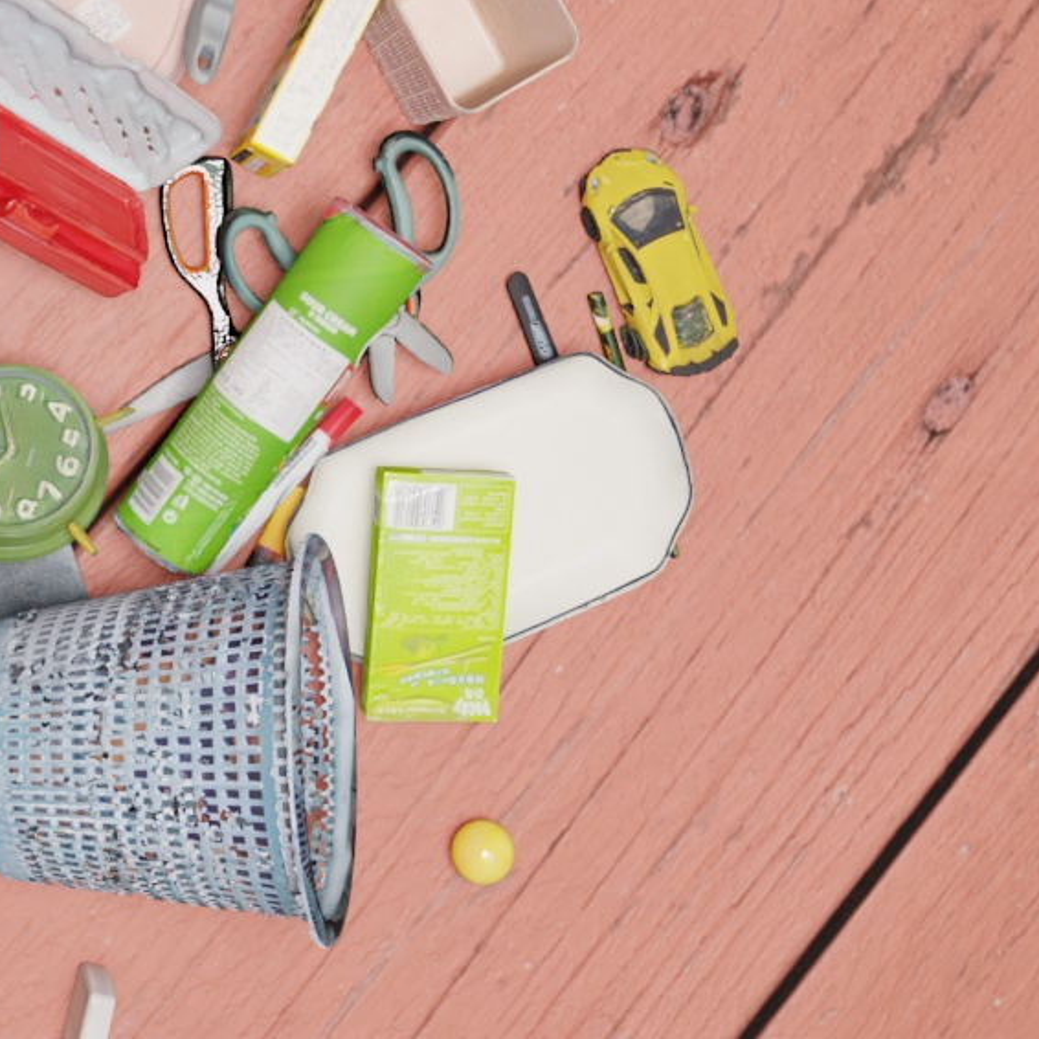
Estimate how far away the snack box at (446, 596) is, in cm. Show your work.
Edges: (446, 470), (427, 722)
Actual size parallel to the image plane ≈ 15.6 cm
Size in the image = √((446 − 427)² + (722 − 470)²) = 253 px
Focal length ≈ 1680 px
Distance from the camera = focal length × actual size ÷ size in the image = 1680 × 15.6 ÷ 253 = 103.6 cm
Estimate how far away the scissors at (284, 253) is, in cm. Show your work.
Edges: (388, 135), (388, 403)
Actual size parallel to the image plane ≈ 16.6 cm
Size in the image = 403 − 135 = 268 px
Distance from the camera = focal length × actual size ÷ size in the image = 1680 × 16.6 ÷ 268 = 104.1 cm
